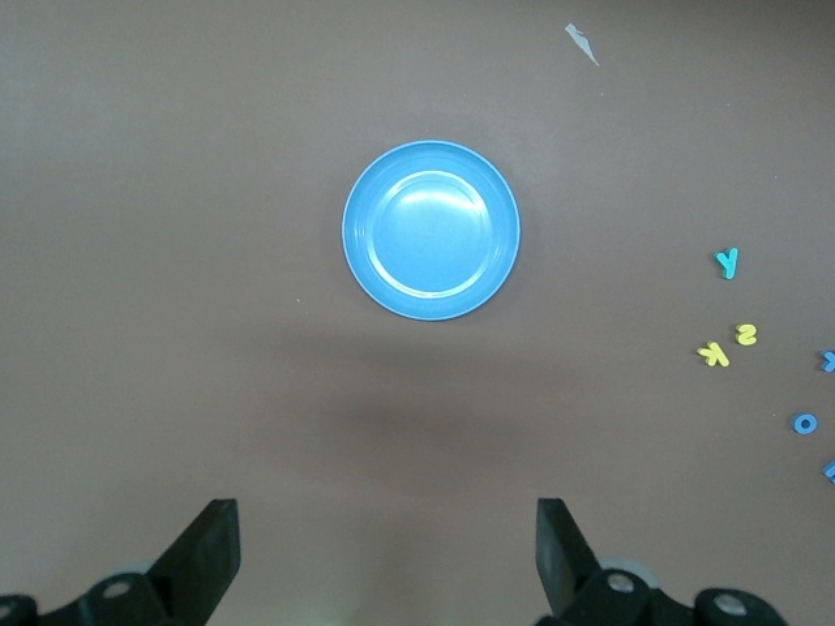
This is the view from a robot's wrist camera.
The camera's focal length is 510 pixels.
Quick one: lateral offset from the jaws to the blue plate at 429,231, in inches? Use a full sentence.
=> Relative to the jaws, the side-to-side position of the blue plate at 429,231 is 0.8 in right.
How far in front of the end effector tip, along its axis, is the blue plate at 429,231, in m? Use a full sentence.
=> The fingertips would draw even with the blue plate at 429,231 after a forward move of 0.422 m.
